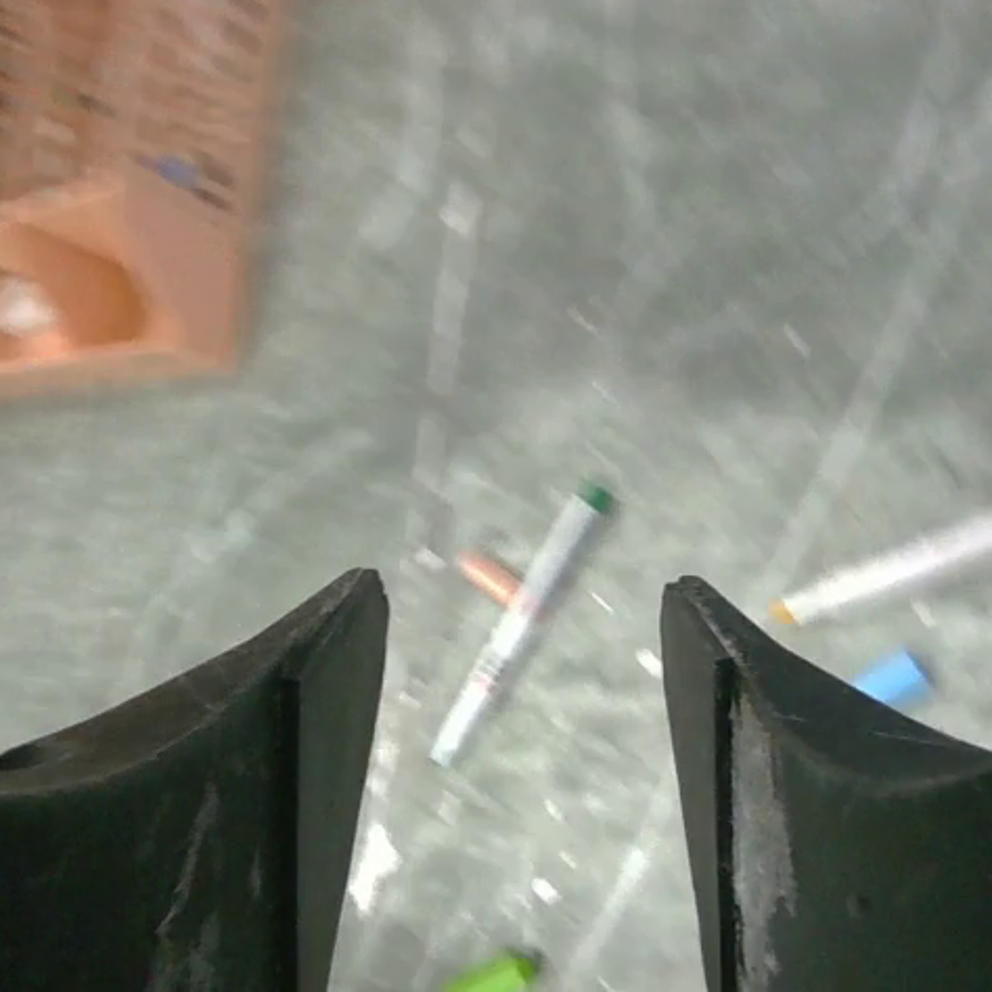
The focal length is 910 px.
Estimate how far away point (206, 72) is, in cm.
48.1
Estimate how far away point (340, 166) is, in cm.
47.5
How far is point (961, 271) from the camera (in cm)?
31.3
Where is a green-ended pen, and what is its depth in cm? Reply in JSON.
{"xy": [576, 522], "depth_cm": 35.5}
